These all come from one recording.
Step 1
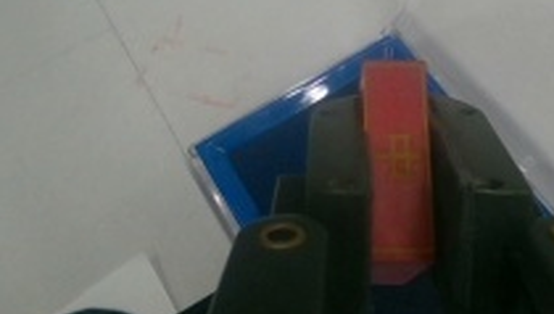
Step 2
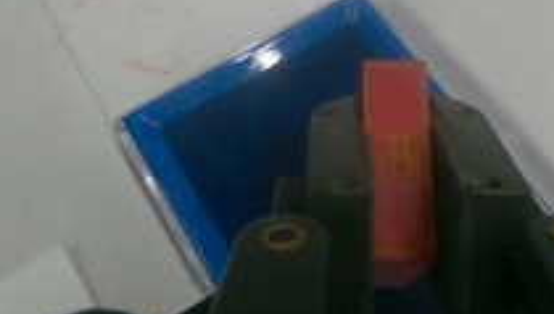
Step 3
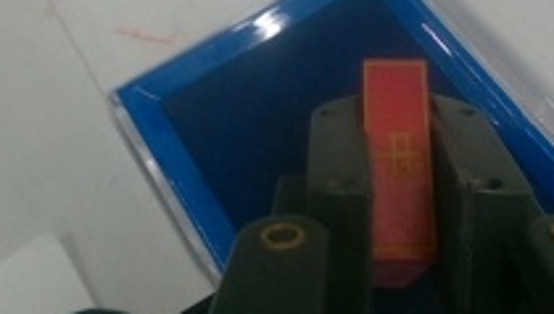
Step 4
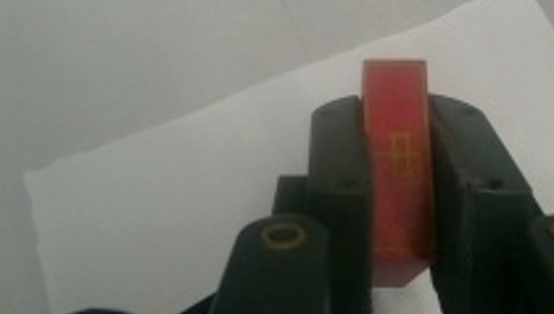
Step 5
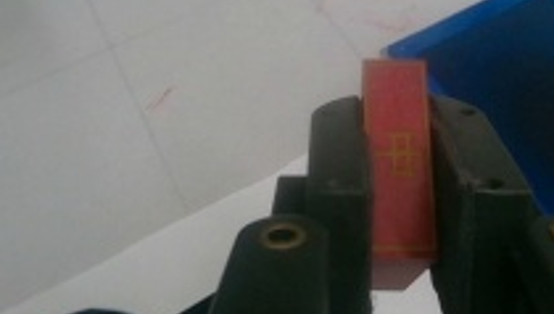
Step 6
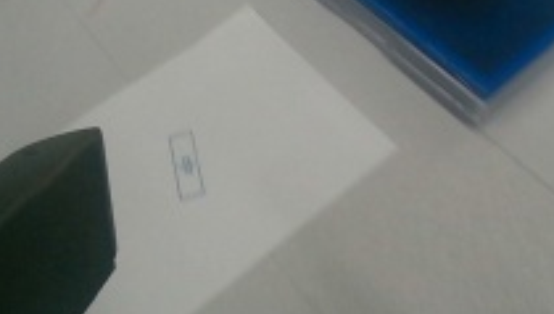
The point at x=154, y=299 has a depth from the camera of 21.1 cm.
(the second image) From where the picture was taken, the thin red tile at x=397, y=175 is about 9.1 cm away.
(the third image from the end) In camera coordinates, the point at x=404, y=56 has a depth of 15.4 cm.
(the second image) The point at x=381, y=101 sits 9.7 cm from the camera.
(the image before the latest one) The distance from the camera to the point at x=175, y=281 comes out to 20.7 cm.
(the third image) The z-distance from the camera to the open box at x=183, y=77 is 15.2 cm.
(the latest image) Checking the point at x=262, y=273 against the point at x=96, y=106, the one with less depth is the point at x=262, y=273.
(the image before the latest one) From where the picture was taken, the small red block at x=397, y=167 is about 9.1 cm away.
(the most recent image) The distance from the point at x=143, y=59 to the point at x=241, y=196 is 8.7 cm.
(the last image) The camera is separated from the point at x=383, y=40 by 24.5 cm.
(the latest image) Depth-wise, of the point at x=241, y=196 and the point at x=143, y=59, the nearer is the point at x=241, y=196.
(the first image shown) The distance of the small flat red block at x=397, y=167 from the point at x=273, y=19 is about 15.7 cm.
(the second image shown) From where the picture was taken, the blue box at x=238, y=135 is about 16.4 cm away.
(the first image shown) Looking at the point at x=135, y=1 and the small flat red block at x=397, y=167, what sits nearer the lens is the small flat red block at x=397, y=167.
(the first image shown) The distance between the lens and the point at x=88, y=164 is 22.1 cm.
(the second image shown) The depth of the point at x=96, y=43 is 19.9 cm.
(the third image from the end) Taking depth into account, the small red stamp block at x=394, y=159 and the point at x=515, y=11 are 9.0 cm apart.
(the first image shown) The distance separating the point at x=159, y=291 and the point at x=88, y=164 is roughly 5.7 cm.
